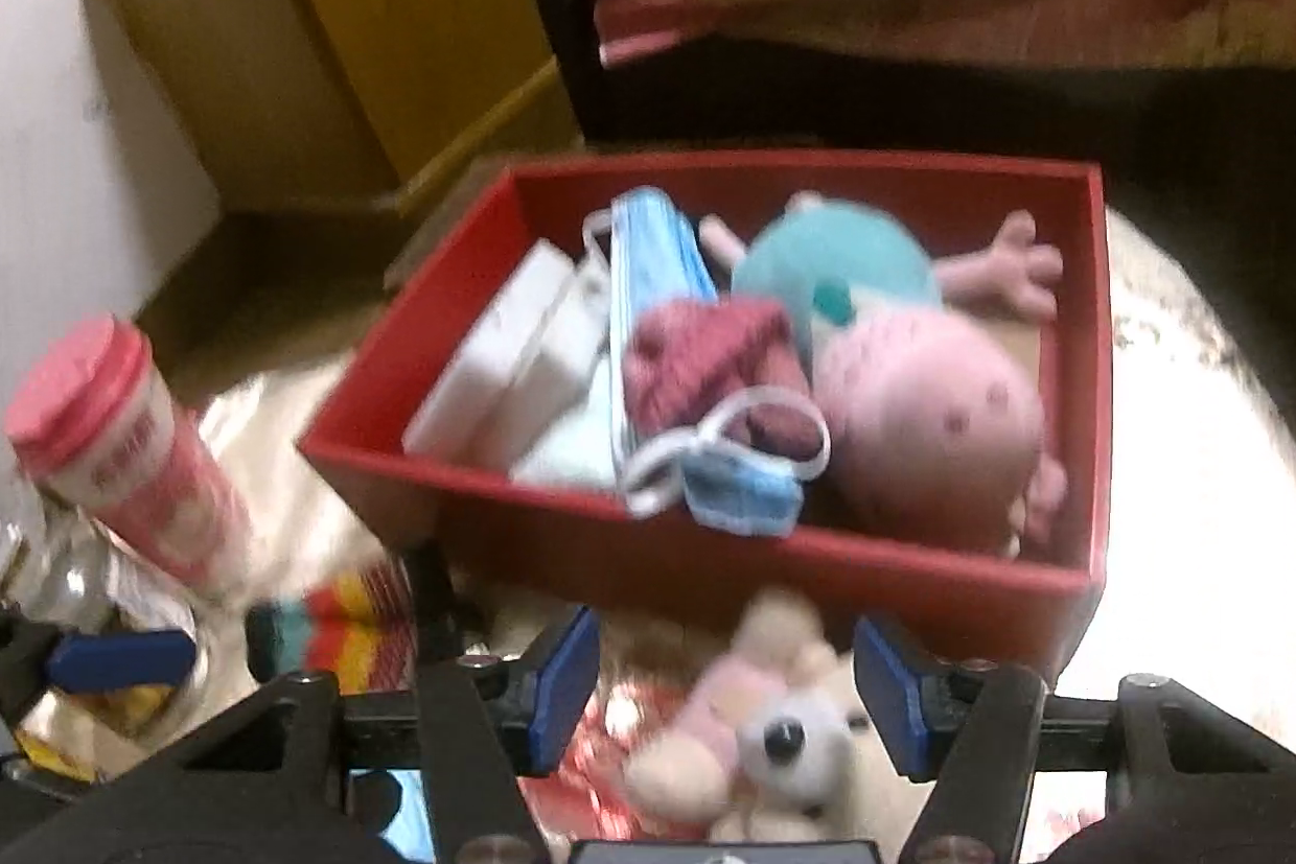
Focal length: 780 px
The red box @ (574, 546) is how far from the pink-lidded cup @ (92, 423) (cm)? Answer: About 19.9 cm
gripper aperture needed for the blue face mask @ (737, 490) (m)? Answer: About 0.045 m
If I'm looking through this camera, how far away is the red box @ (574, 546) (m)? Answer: About 0.247 m
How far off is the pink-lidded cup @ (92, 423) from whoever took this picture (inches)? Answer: About 8.9 in
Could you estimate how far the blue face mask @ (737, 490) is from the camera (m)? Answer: About 0.200 m
